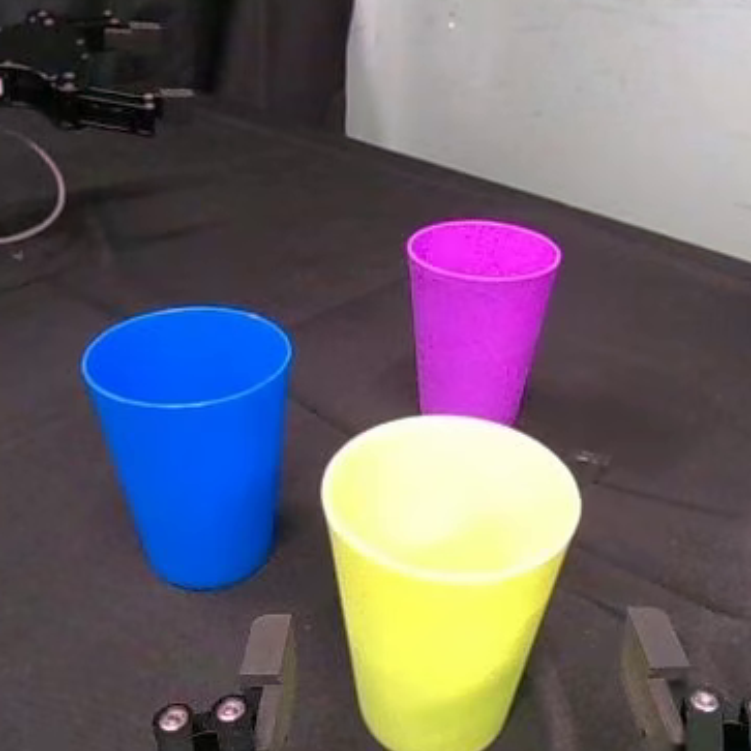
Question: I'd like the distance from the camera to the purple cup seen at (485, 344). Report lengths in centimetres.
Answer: around 32.7 cm

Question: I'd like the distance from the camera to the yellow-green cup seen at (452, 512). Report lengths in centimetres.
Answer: around 23.5 cm

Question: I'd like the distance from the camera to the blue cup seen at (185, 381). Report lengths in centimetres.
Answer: around 29.0 cm

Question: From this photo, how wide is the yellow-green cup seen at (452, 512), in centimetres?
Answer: around 5.4 cm

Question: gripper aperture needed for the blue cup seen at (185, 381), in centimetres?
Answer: around 5.4 cm

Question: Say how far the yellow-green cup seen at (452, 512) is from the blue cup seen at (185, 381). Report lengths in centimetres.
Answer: around 11.3 cm

